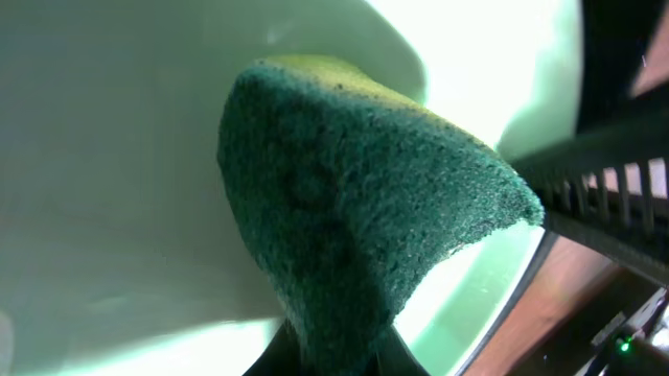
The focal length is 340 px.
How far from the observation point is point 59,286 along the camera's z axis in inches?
2.76

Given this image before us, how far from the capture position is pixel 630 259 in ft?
0.322

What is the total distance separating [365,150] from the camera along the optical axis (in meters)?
0.061

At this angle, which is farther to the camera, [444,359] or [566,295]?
[566,295]

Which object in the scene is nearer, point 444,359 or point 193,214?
point 193,214

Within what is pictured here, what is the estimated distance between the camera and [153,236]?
0.255 ft

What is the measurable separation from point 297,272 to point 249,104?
0.113 ft

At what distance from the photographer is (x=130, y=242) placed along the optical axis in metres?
0.074

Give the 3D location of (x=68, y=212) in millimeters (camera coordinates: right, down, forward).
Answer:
(-52, 5, 65)

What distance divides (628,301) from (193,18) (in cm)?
38.1

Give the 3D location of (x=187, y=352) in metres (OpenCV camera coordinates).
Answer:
(-0.043, 0.047, 0.097)

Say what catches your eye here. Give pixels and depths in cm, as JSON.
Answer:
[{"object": "green-and-yellow sponge", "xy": [355, 198], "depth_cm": 6.1}]

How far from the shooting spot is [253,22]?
71 millimetres

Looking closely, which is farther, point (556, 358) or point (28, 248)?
point (556, 358)

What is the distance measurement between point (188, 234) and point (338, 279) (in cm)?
4.1

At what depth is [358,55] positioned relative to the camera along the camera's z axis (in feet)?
0.283

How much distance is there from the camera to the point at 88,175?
0.065 m

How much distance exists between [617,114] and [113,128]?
120mm
